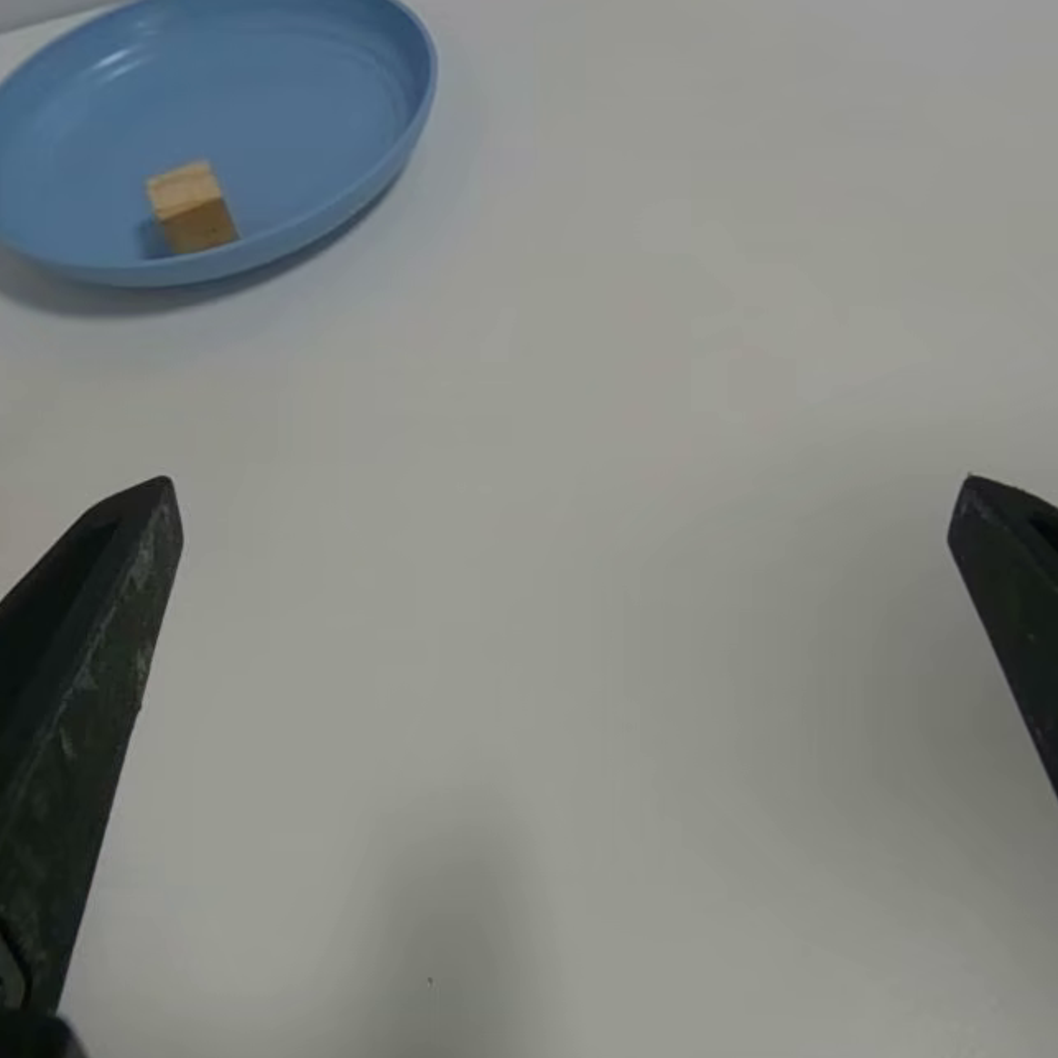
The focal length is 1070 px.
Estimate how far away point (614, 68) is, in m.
0.449
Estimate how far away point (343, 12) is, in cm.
47.3
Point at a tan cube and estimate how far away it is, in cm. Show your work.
Pixel: (185, 190)
Endpoints: (174, 169), (205, 249)
Span in pixels = √((205 - 174)² + (249 - 169)²) = 86 px
Actual span ≈ 3.1 cm
Depth = focal length · actual span / span in pixels = 1070 · 3.1 / 86 = 38.6 cm
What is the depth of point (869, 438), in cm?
31.9
